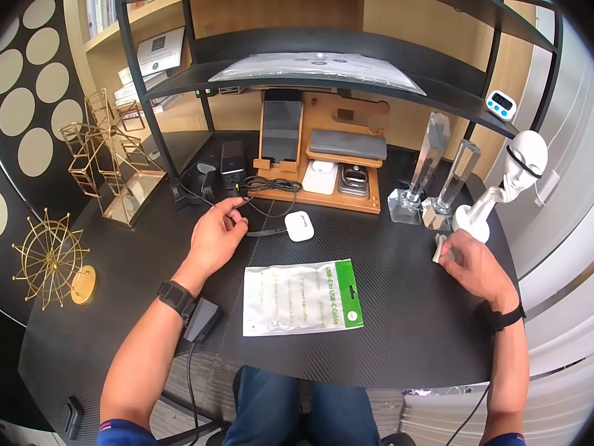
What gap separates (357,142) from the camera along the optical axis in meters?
0.431

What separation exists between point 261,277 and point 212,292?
3.28 inches

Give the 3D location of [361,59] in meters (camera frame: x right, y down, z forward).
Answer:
(0.128, -0.325, 0.353)

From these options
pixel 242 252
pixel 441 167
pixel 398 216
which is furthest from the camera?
pixel 441 167

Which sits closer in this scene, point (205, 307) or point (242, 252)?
point (205, 307)

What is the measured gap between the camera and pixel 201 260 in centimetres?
31.4

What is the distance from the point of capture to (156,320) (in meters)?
0.245

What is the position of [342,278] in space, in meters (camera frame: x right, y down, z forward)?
(0.073, 0.087, 0.348)

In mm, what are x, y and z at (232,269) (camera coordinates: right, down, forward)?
(-107, 76, 365)

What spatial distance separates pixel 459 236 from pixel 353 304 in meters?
0.224

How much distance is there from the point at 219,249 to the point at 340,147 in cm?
29.8

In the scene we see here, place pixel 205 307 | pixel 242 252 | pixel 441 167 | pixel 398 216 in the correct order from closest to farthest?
1. pixel 205 307
2. pixel 242 252
3. pixel 398 216
4. pixel 441 167

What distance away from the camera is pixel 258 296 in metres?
0.324

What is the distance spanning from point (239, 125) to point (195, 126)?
0.497ft

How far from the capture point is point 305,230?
0.394 metres

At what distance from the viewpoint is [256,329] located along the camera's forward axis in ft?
0.963

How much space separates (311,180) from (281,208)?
0.084 m

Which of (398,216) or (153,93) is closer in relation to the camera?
(153,93)

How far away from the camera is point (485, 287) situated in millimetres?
251

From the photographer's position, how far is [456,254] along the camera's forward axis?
0.348 meters

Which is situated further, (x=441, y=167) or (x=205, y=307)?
(x=441, y=167)

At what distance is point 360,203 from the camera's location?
17.27 inches

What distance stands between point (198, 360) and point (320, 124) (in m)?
1.060
